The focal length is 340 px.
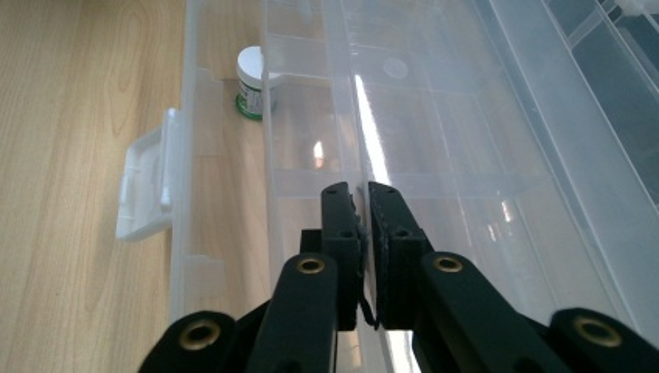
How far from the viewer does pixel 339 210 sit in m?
0.10

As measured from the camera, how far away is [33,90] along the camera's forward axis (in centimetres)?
28.1

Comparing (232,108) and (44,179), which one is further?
(232,108)

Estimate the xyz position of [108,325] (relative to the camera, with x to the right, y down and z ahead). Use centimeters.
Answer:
(-14.5, 9.2, 22.0)

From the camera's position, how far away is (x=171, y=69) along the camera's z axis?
330 mm

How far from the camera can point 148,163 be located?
215 millimetres

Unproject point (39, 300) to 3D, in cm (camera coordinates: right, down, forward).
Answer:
(-18.7, 7.4, 21.7)

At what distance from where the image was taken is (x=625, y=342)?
54mm

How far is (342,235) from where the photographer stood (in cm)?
8.4

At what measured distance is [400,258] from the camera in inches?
3.12

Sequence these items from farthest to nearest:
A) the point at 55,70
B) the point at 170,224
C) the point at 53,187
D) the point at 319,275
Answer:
the point at 55,70 → the point at 53,187 → the point at 170,224 → the point at 319,275

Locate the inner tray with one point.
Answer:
(366, 146)

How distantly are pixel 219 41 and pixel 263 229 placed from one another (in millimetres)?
220

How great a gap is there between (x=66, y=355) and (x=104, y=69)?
9.47 inches

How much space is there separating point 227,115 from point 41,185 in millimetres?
154

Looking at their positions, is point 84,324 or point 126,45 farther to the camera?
point 126,45

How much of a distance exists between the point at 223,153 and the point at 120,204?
0.11 m

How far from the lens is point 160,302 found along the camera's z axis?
235 millimetres
